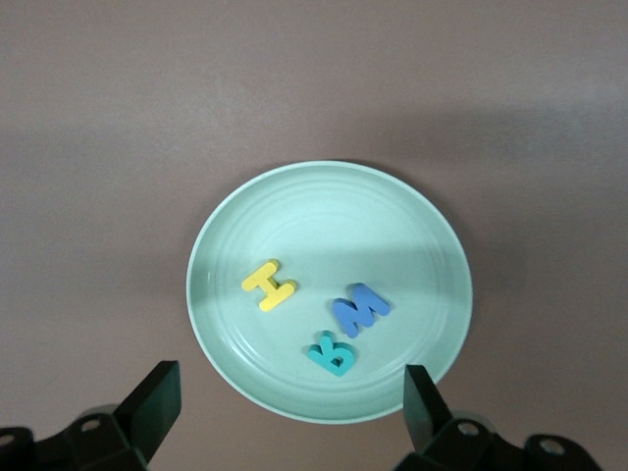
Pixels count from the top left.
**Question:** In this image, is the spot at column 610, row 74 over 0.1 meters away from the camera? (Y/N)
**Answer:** Y

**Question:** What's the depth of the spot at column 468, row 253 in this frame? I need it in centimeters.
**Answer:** 27.4 centimeters

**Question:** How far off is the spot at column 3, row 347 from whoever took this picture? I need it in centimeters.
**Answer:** 33.0 centimeters

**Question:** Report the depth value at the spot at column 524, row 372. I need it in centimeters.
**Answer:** 29.5 centimeters

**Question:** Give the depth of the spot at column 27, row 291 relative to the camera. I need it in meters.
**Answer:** 0.312 meters

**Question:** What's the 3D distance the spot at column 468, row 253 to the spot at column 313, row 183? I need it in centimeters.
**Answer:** 12.2 centimeters

